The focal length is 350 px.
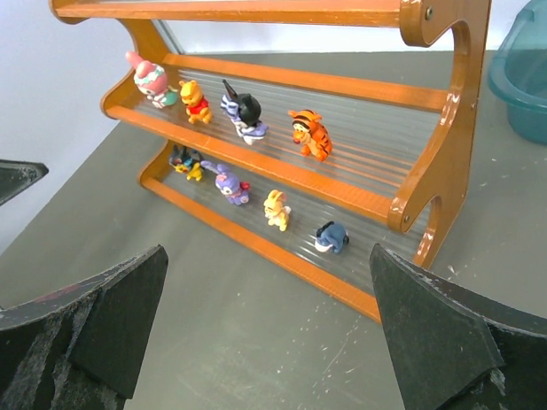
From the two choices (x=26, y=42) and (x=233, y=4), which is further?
(x=26, y=42)

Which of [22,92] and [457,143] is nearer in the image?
[457,143]

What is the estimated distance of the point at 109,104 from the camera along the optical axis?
1.745 ft

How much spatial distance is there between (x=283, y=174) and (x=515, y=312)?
0.838 feet

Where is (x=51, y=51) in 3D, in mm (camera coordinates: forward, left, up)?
(734, 470, 325)

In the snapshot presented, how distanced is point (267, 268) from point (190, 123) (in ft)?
0.702

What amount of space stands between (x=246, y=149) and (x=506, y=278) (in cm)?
30.2

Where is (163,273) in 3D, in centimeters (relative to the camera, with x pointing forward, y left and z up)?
(14.9, 4.7, -2.9)

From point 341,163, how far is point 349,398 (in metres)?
0.232

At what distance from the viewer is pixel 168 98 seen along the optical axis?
1.581ft

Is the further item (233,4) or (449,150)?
(449,150)

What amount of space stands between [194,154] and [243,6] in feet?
1.121

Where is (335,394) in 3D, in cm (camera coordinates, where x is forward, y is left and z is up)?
(34.6, -6.3, -19.1)

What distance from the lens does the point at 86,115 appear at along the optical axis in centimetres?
82.1

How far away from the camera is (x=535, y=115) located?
39.0 cm

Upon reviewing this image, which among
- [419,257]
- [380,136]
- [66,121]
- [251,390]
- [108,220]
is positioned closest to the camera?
[380,136]

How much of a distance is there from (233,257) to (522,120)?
405mm

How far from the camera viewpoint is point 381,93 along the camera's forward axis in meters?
0.344

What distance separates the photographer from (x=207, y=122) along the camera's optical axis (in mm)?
427

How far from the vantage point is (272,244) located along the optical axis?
0.450 metres

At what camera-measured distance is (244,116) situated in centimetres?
34.7

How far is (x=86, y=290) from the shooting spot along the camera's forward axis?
3.72 inches

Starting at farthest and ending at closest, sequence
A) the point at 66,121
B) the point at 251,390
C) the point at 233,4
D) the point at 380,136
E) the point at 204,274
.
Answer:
the point at 66,121 → the point at 204,274 → the point at 251,390 → the point at 380,136 → the point at 233,4
